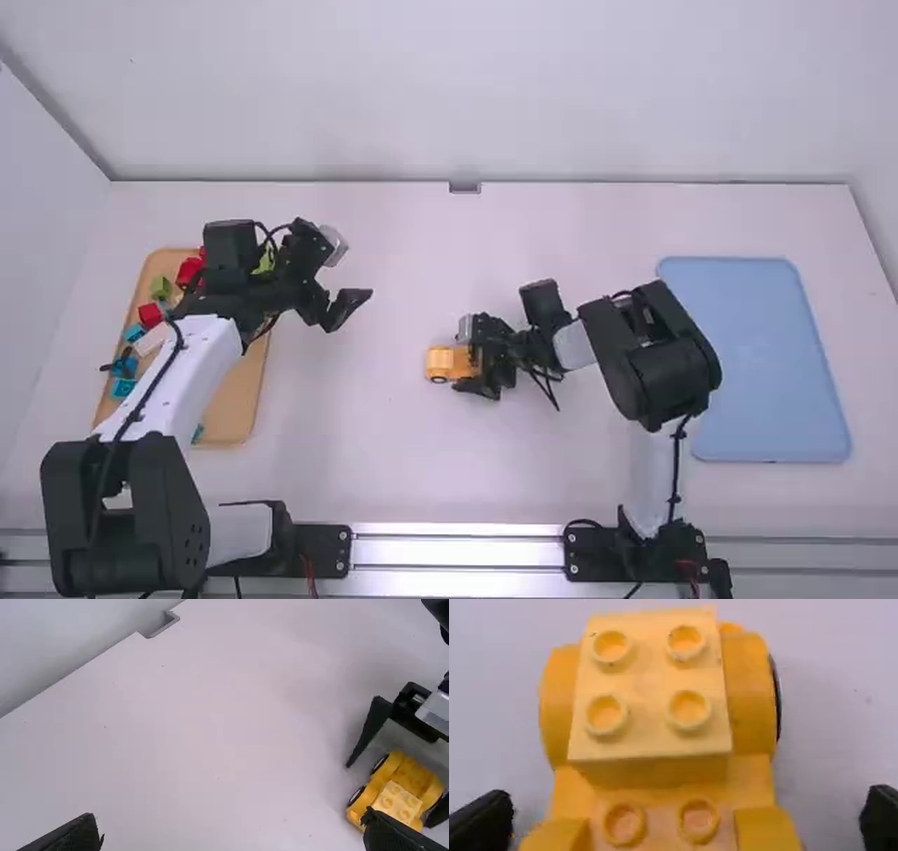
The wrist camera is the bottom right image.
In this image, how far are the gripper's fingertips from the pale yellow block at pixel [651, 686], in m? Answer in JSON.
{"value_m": 0.037}
